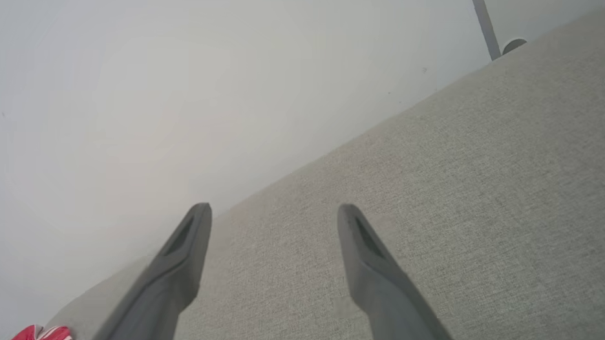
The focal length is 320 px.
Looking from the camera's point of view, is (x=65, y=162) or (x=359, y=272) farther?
(x=65, y=162)

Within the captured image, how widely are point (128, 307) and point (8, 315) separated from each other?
1113mm

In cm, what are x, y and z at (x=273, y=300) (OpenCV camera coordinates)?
(-2.5, 10.9, 27.1)

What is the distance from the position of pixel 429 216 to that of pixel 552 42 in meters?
0.244

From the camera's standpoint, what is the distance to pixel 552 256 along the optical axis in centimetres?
18.6

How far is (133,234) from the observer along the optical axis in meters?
0.668

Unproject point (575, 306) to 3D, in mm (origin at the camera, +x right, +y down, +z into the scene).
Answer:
(132, 66, 166)

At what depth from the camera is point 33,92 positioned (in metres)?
0.498

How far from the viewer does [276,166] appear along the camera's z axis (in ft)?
1.982

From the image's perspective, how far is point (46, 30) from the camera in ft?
1.476

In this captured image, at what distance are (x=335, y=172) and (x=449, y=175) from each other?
12.9 cm

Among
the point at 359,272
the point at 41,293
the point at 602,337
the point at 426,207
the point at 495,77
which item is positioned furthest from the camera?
the point at 41,293

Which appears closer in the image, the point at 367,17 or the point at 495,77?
the point at 495,77

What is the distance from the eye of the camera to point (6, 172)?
1.875 ft

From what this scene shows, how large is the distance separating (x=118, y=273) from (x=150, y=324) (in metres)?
0.582

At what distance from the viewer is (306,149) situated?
23.18 inches

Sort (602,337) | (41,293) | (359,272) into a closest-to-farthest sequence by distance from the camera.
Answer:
1. (359,272)
2. (602,337)
3. (41,293)

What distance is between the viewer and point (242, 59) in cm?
49.8

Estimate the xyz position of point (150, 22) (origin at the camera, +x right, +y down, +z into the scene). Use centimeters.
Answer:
(-23.2, -22.6, 45.8)

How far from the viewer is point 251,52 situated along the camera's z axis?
19.40 inches

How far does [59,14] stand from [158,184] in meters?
0.329

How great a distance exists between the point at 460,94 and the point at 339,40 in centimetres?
21.6

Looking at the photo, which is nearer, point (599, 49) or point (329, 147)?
point (599, 49)
